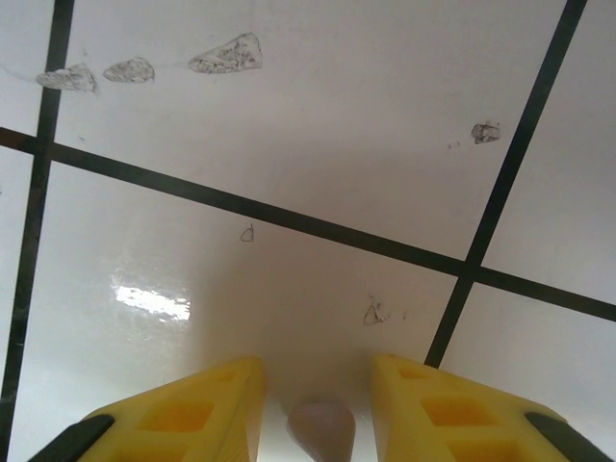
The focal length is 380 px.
Is the small pale lilac earbud seen at 321,430 further back in the scene than the spot at 557,427?

yes

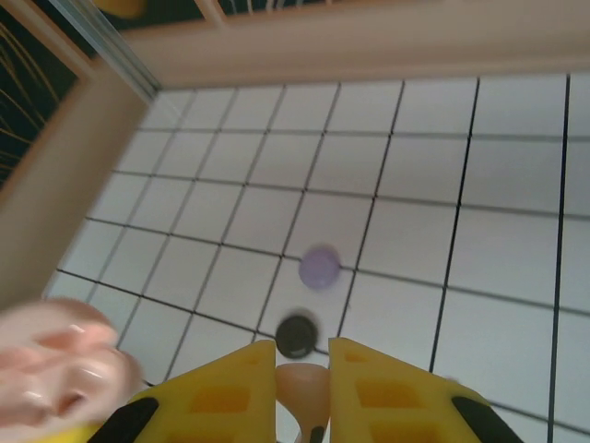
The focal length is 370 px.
Is the spot at 153,205 further back in the scene than the pink earbud seen at 301,392?

yes

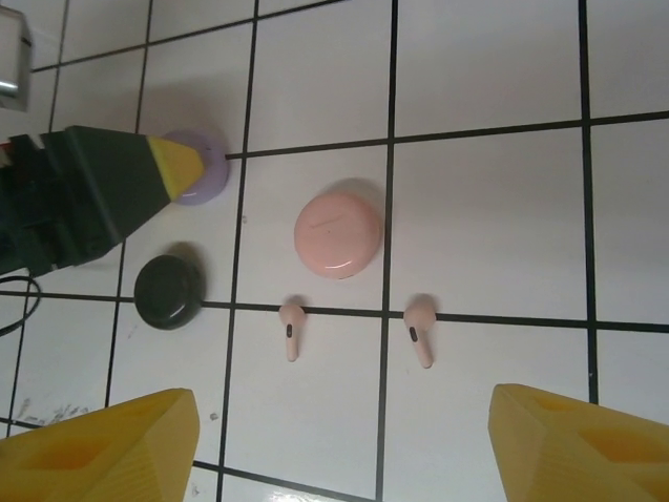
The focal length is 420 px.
Is the spot at 549,154 further back in the scene than the spot at 405,44?

no

